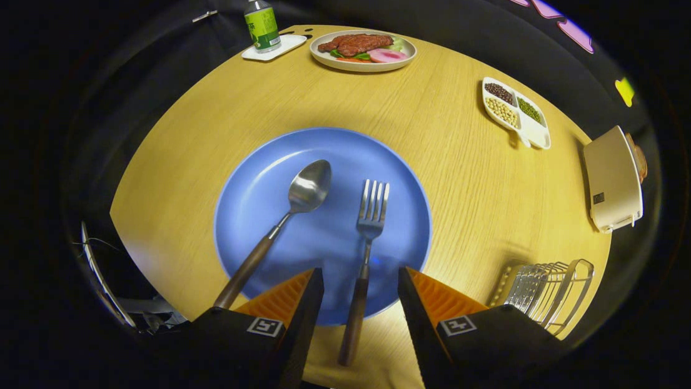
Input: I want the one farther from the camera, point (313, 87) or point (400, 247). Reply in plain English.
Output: Checking point (313, 87) against point (400, 247), the farther from the camera turns out to be point (313, 87).
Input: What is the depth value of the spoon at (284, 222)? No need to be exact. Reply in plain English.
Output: The estimated depth of the spoon at (284, 222) from the camera is 8 in.
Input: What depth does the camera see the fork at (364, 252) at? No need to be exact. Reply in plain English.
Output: In camera coordinates, the fork at (364, 252) has a depth of 7 in.
